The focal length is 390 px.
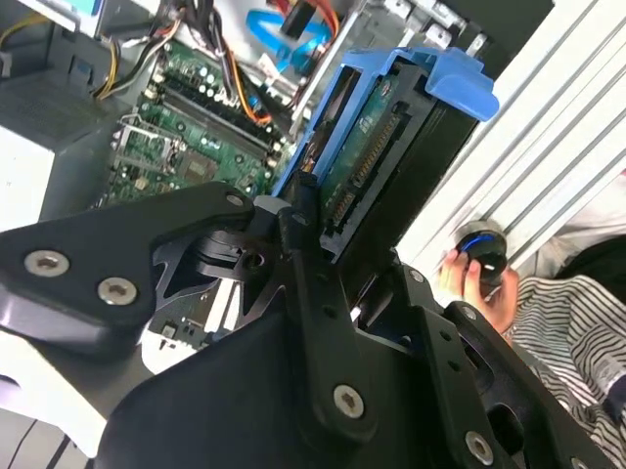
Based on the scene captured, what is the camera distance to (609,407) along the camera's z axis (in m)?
0.673

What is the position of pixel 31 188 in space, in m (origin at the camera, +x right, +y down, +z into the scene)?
(-0.245, -0.039, 0.336)

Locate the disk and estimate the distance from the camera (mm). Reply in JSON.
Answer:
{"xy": [381, 157], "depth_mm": 116}

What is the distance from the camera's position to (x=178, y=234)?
0.089 meters

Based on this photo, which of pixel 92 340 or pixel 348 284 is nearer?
pixel 92 340

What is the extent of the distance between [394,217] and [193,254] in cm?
6.1

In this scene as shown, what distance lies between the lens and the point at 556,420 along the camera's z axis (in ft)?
0.280

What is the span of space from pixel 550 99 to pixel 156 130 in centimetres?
44.6

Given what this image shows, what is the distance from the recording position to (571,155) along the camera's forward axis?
464mm

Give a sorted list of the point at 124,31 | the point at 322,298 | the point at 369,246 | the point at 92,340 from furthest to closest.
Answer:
the point at 124,31, the point at 369,246, the point at 322,298, the point at 92,340

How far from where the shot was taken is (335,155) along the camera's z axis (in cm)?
14.8

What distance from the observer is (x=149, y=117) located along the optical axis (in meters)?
0.440

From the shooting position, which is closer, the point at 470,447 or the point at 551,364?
the point at 470,447

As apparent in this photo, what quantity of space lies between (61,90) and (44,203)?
131 millimetres

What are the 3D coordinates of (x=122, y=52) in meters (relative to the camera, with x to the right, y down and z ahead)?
(-0.203, -0.195, 0.415)

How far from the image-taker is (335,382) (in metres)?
0.065

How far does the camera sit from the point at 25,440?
1230 millimetres

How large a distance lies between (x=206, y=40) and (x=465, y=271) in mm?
393
